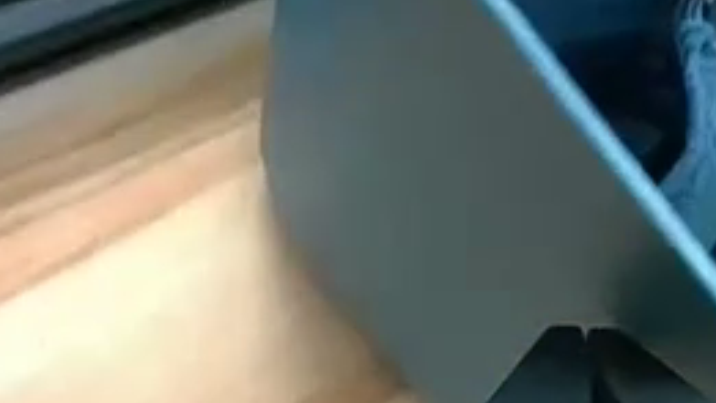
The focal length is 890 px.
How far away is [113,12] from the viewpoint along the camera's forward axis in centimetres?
19.3

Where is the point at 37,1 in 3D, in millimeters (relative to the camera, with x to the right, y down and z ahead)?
(-61, -39, 186)

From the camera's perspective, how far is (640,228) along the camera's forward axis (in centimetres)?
9.3

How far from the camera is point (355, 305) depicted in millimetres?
185

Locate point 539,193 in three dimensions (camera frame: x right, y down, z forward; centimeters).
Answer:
(2.2, -0.1, 10.6)

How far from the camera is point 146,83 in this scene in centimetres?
20.0

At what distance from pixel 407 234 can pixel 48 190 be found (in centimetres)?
8.0

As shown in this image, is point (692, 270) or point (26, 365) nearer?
point (692, 270)

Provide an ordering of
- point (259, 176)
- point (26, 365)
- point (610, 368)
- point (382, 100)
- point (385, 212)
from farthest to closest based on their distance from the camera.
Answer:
point (259, 176), point (26, 365), point (385, 212), point (382, 100), point (610, 368)

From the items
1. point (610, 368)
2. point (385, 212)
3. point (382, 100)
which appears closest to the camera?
point (610, 368)

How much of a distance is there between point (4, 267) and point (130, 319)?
0.024 m

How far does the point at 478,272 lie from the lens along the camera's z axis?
13.0 cm

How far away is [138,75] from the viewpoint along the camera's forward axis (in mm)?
201

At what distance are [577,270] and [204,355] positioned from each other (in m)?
0.098

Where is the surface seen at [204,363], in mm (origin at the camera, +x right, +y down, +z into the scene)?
(-30, 32, 184)

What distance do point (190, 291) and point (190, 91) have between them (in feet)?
0.147

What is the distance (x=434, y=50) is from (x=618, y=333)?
4.0 cm

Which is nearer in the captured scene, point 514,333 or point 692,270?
point 692,270

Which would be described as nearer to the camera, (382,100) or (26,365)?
(382,100)

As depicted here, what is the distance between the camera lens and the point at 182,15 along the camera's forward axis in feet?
0.680

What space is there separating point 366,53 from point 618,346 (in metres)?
0.054

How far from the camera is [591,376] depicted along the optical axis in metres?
0.087

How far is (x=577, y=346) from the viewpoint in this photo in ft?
0.311
